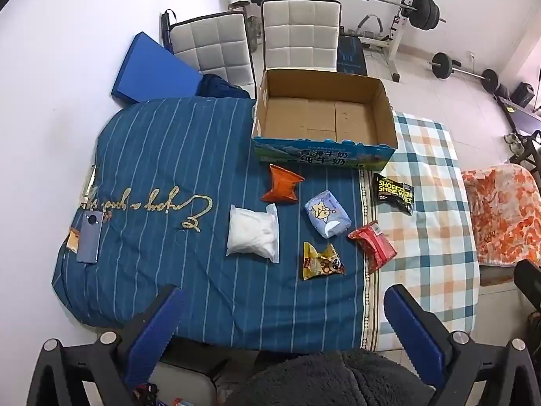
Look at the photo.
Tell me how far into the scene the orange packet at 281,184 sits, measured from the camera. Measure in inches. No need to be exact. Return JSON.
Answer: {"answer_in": 21}
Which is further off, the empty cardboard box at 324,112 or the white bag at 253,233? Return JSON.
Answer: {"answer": "empty cardboard box"}
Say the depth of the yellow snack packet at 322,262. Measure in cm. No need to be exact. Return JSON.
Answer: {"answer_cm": 48}
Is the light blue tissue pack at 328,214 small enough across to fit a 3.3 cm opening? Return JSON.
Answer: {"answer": false}
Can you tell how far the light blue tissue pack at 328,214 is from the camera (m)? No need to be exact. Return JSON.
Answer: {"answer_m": 0.52}
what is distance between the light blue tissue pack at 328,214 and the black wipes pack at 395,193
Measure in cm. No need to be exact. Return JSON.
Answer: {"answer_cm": 18}
